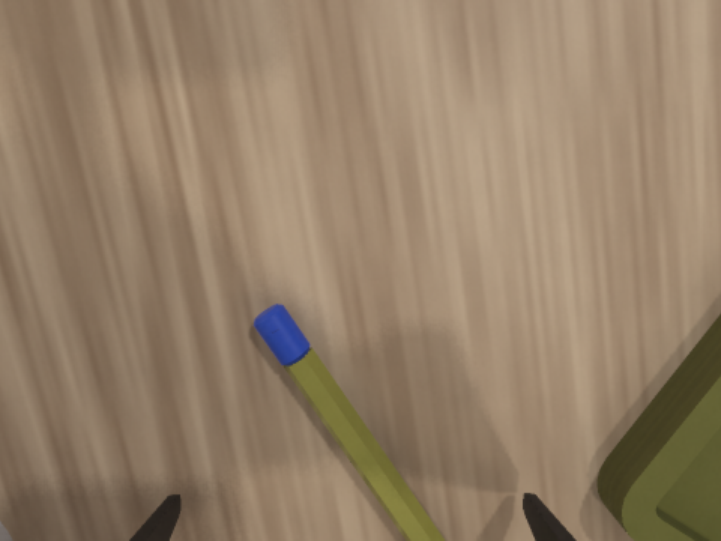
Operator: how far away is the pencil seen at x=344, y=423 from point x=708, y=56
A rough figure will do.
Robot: 12 cm
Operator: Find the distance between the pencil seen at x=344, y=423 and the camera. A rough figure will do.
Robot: 12 cm
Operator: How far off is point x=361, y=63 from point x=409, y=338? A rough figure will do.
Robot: 6 cm
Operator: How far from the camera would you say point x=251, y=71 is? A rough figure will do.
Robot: 11 cm
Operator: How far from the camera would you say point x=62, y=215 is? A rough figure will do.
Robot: 12 cm
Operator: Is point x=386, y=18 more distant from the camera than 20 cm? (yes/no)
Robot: No
